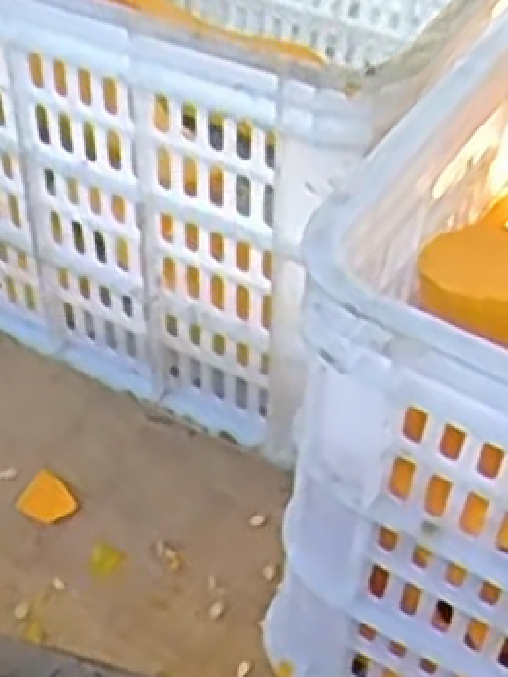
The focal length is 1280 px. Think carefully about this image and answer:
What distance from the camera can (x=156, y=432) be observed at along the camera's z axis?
33.47 inches

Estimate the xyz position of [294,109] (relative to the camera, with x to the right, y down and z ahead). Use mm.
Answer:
(19, -111, 623)

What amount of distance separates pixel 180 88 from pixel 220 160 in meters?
0.05

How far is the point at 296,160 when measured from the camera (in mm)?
656

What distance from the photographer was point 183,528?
2.608 feet

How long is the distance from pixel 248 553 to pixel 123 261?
0.19 meters

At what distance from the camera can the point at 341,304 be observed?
49.5cm

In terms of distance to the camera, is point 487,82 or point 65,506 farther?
point 65,506

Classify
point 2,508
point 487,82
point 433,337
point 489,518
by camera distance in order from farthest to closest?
point 2,508, point 487,82, point 489,518, point 433,337

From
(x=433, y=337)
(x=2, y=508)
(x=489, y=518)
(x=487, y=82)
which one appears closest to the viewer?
(x=433, y=337)

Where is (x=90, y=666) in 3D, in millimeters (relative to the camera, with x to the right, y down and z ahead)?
(-92, 184, 715)

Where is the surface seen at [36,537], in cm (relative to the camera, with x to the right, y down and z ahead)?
(-13.4, 12.3, 78.1)

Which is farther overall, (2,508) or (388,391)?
(2,508)

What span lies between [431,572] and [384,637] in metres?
0.06

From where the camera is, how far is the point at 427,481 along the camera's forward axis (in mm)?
549

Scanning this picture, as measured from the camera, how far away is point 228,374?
808mm

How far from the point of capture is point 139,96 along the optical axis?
0.68 meters

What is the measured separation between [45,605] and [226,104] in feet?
1.02

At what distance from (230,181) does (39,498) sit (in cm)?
24.6

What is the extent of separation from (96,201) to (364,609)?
0.951 ft

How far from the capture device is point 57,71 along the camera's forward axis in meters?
0.70

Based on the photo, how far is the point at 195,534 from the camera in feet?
2.60

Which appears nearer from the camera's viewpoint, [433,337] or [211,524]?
[433,337]
